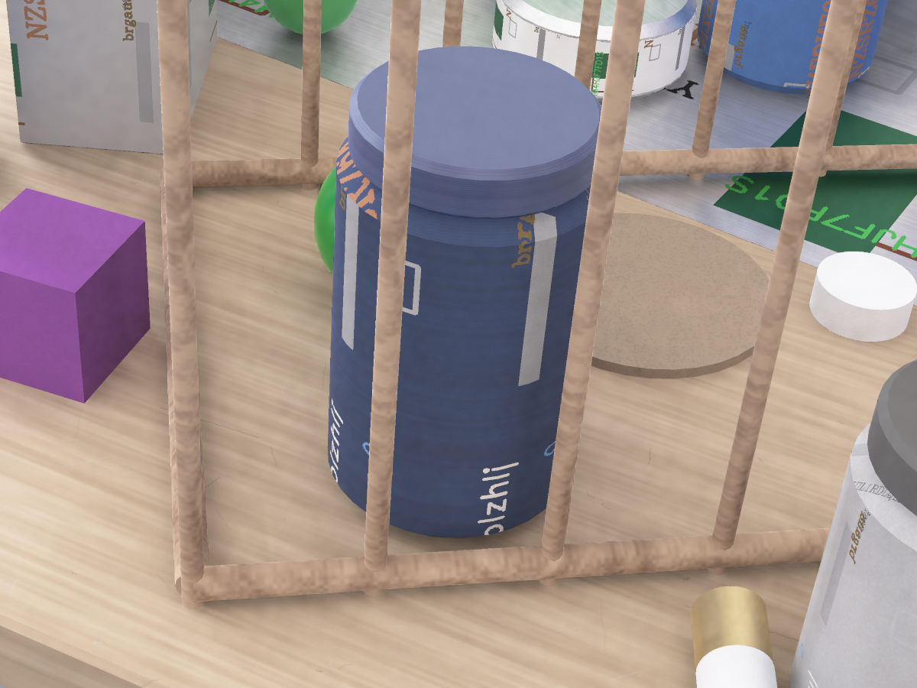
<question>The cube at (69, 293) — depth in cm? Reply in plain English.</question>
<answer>Maybe 51.9 cm.</answer>
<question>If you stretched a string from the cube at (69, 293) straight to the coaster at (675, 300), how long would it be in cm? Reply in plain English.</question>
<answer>~21.2 cm</answer>
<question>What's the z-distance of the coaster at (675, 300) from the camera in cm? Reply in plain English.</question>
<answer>About 60.4 cm.</answer>
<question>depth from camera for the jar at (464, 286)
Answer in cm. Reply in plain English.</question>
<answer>I'd estimate 44.4 cm.</answer>
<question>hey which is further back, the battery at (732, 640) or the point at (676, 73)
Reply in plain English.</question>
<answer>The point at (676, 73), it's more distant.</answer>
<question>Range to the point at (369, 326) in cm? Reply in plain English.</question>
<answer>Close to 46.5 cm.</answer>
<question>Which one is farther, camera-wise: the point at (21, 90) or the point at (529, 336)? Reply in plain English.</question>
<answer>The point at (21, 90) lies farther out.</answer>
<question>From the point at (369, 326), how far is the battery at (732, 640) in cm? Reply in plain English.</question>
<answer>I get 12.8 cm.</answer>
